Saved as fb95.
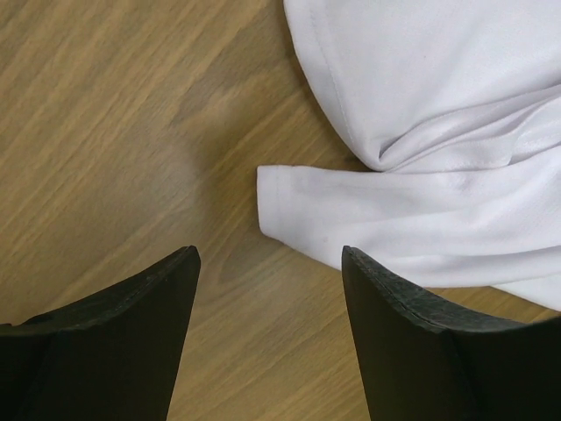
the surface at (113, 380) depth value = 7.6 centimeters.
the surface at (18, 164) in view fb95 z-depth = 16.7 centimeters.
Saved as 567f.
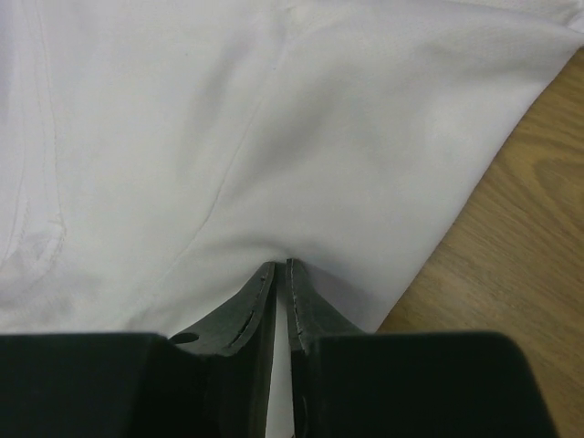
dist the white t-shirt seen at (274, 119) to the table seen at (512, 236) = 10.4 centimeters.
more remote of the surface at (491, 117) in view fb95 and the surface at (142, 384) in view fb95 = The surface at (491, 117) in view fb95.
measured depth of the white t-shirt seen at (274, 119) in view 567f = 14.7 centimeters.
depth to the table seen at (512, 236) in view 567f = 13.8 centimeters.
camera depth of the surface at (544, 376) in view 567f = 13.9 centimeters.
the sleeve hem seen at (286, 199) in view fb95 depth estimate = 17.7 centimeters.
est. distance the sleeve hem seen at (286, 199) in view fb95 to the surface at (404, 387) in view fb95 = 11.4 centimeters.
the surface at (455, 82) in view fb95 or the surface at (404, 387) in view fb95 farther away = The surface at (455, 82) in view fb95.
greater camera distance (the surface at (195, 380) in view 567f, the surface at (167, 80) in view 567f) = The surface at (167, 80) in view 567f.
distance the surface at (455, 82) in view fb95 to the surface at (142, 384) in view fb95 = 17.9 centimeters.
